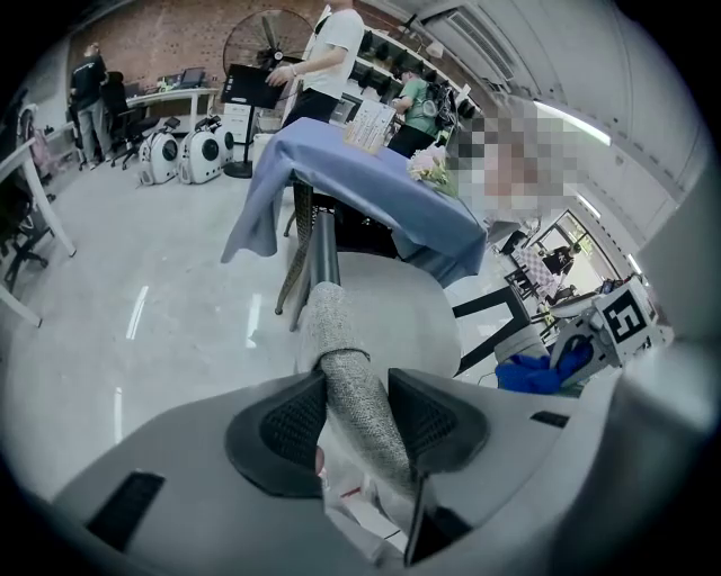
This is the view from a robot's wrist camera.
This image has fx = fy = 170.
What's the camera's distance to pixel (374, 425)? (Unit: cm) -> 6.6 centimeters
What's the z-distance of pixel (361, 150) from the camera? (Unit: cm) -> 37.3 centimeters
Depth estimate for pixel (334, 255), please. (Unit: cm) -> 13.2 centimeters
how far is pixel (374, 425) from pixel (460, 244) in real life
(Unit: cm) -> 52.8 centimeters
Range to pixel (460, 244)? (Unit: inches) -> 17.8 inches
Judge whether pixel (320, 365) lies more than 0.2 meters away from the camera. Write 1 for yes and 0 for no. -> 0
